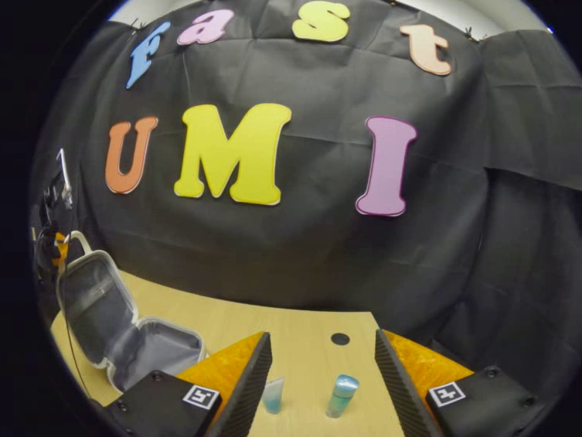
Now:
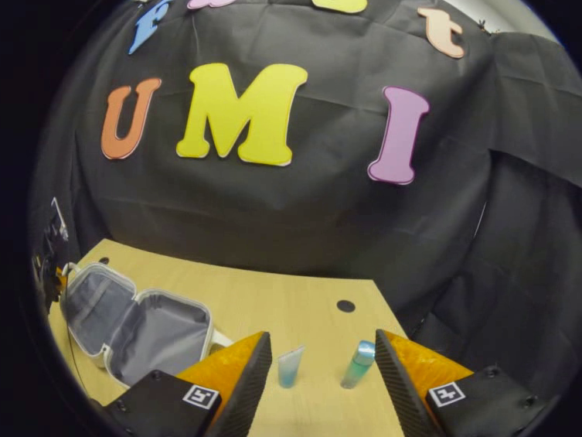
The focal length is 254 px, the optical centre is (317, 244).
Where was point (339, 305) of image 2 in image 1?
[333, 338]
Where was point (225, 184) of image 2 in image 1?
[219, 223]
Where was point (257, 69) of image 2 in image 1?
[244, 109]
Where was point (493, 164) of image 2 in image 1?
[490, 183]
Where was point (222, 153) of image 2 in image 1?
[215, 193]
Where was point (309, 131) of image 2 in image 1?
[296, 169]
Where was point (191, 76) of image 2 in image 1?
[184, 117]
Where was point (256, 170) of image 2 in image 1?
[247, 209]
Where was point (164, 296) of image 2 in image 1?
[161, 324]
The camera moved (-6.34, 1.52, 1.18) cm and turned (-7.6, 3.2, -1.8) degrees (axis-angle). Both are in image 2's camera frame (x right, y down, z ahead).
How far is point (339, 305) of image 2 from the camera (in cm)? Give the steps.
Match in image 1: (333, 338)
Lens distortion: too large to triangulate
Estimated depth: about 71.6 cm
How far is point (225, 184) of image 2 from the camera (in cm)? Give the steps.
Match in image 1: (219, 223)
Lens distortion: too large to triangulate
Estimated depth: about 65.7 cm
